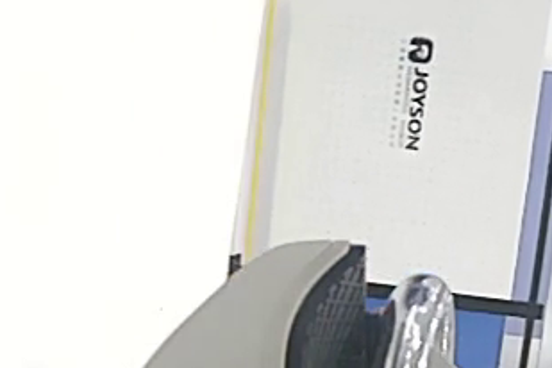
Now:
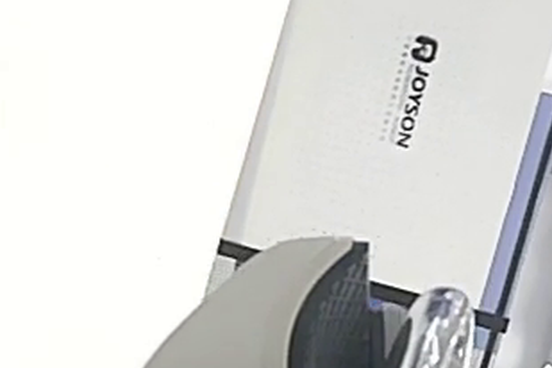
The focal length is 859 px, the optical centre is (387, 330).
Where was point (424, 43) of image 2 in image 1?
[419, 44]
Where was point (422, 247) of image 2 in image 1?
[444, 244]
